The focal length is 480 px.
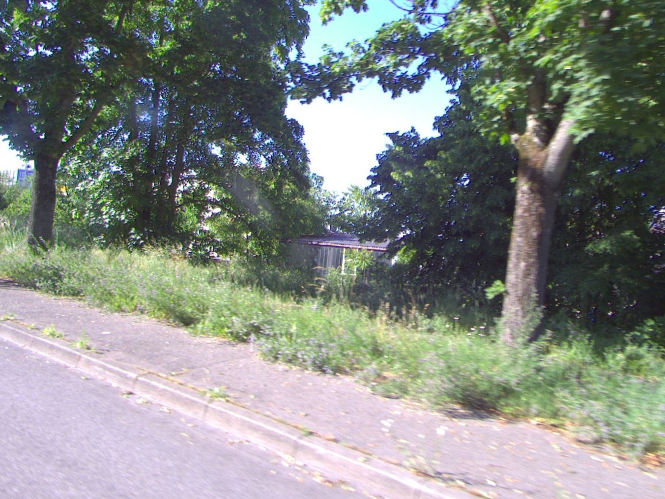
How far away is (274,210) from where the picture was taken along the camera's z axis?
17248 mm

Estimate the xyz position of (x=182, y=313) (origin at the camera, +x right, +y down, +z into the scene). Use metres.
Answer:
(-2.21, 0.92, 7.26)

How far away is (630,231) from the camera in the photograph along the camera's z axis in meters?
10.1

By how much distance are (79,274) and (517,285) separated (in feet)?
24.2

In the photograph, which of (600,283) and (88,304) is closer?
(88,304)

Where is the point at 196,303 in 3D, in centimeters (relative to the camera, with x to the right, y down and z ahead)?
(-199, 77, 728)

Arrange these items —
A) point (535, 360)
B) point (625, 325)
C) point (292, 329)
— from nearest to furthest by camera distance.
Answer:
point (535, 360) → point (292, 329) → point (625, 325)

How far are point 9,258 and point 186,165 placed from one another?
7.89 metres

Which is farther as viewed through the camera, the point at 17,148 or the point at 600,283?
the point at 17,148

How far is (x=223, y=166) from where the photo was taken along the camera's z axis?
16799 millimetres

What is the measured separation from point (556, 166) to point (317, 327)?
12.1ft

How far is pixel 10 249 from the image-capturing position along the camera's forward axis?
12.3 metres

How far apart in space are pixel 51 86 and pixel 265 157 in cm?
965

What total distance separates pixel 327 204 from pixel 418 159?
32516mm

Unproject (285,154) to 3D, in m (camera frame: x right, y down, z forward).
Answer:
(-1.60, -3.13, 16.86)

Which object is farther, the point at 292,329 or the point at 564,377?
the point at 292,329

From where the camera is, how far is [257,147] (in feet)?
50.4

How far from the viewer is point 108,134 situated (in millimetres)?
20194

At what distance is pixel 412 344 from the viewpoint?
5.97 m

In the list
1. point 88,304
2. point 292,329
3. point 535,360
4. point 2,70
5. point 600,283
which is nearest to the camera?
point 535,360

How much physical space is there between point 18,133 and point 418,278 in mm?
11502

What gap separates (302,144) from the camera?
55.2ft

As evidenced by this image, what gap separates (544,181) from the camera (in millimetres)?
5726
